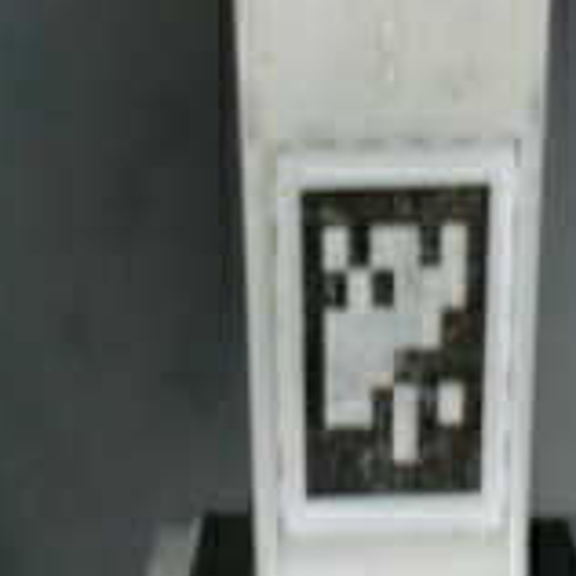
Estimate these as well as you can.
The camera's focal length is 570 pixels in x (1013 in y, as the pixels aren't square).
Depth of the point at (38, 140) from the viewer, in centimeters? 13.4
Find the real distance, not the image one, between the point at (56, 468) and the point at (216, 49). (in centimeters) 7.1
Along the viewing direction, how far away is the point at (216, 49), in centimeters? 12.7
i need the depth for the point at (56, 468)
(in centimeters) 14.9
